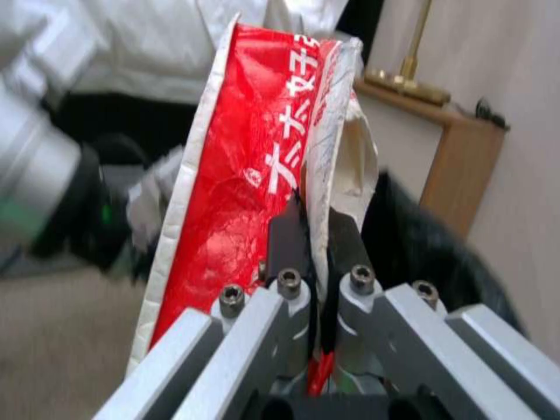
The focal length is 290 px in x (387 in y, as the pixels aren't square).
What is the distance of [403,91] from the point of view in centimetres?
66.5

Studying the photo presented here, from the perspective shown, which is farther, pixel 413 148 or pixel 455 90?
pixel 455 90

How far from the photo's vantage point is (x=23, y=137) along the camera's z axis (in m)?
0.174

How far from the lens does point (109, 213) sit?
21.0 cm

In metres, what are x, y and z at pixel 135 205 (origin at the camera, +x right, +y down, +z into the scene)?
(-0.116, -0.004, 0.226)

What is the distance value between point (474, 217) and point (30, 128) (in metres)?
0.936

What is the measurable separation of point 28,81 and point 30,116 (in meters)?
0.022

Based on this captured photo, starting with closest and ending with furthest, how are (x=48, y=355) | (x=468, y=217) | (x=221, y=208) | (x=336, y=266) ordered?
1. (x=336, y=266)
2. (x=221, y=208)
3. (x=48, y=355)
4. (x=468, y=217)

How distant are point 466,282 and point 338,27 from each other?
37.78 inches

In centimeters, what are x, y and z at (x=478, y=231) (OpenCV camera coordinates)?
(55.6, 4.2, 80.0)

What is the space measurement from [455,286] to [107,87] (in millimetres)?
633

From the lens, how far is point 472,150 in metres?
0.642

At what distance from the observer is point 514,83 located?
2.393ft

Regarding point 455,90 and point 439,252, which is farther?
point 455,90

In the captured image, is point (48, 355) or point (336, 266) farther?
point (48, 355)

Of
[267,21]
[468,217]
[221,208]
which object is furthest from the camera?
[468,217]

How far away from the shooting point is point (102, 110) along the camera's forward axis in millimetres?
588

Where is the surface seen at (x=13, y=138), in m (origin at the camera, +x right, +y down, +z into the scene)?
(-0.162, -0.033, 0.171)

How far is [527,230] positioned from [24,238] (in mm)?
953

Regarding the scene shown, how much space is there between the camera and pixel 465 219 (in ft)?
2.494

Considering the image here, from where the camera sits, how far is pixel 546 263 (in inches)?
27.11

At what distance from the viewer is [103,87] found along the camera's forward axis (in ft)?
1.814

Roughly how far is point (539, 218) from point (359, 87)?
0.504 meters
